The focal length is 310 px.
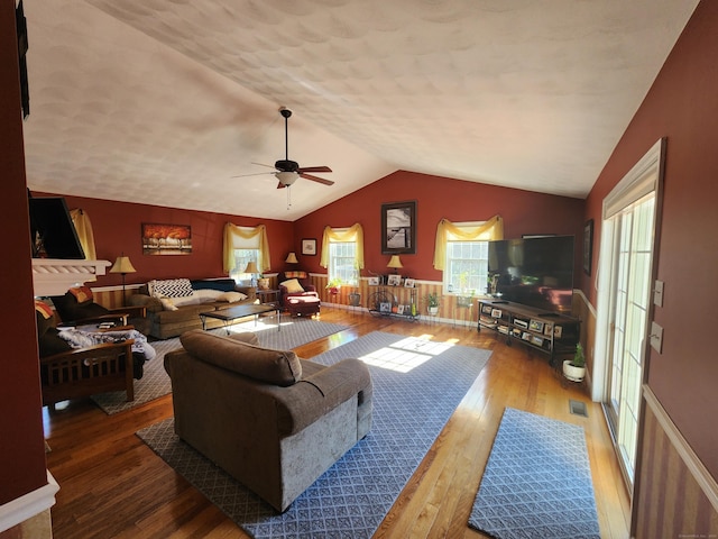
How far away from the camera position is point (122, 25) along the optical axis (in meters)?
2.30

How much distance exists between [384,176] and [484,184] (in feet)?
6.91

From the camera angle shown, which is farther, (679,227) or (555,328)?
(555,328)

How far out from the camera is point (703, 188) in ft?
3.25

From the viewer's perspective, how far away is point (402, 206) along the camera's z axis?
6.35 metres

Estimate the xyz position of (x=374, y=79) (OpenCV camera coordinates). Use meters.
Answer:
(0.11, -1.32, 2.13)

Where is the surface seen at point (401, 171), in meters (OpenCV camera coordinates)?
(0.87, -2.04, 6.35)

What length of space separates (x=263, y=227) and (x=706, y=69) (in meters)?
7.25

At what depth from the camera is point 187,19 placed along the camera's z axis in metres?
1.92

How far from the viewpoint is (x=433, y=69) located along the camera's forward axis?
1.80 meters

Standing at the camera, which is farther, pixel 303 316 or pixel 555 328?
pixel 303 316

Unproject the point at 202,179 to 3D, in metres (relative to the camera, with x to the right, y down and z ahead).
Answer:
(-2.55, -1.47, 4.97)

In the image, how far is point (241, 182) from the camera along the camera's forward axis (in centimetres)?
539

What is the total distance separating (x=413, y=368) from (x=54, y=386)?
342 centimetres

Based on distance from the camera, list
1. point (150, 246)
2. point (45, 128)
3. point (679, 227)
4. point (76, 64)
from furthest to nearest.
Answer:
point (150, 246), point (45, 128), point (76, 64), point (679, 227)

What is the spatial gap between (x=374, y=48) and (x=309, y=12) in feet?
1.28

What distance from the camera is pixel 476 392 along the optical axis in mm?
3133

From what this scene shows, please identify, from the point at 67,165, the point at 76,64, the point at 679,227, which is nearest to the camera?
the point at 679,227

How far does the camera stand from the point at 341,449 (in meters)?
2.08

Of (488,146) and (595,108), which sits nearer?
(595,108)

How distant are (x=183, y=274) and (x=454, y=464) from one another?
19.5 feet

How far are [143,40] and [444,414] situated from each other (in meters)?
4.01

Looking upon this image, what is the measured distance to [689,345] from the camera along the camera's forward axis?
1.05 metres
